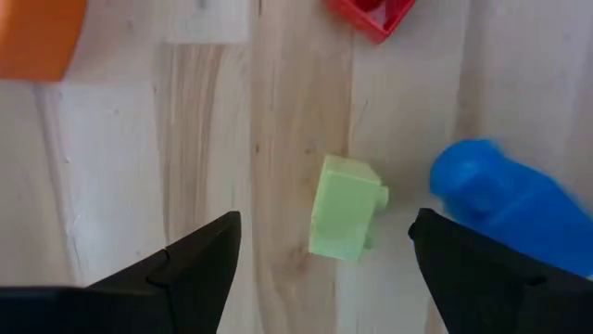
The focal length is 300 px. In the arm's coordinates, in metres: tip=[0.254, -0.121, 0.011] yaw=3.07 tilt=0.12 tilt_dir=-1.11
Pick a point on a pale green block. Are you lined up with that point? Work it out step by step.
Pale green block: pixel (353, 196)
Going straight down, the gripper lands at: (327, 222)
Gap right in the picture ≈ 0.009 m
Gap up in the picture ≈ 0.011 m
Picture right, in the arm's axes = (cos(yaw), sin(yaw)) = (cos(3.07), sin(3.07)) = (-0.997, 0.072)
Picture up, in the arm's axes = (-sin(yaw), cos(yaw)) = (-0.072, -0.997)
Move = gap right · picture right + gap up · picture up = 0.009 · (-0.997, 0.072) + 0.011 · (-0.072, -0.997) = (-0.010, -0.010) m
Goal = tip + move = (0.254, -0.121) + (-0.010, -0.010) = (0.244, -0.131) m
Length of the move = √((-0.010)² + (-0.010)²) = 0.014 m
Lined up (within 0.02 m)? 0.014 < 0.02, so yes
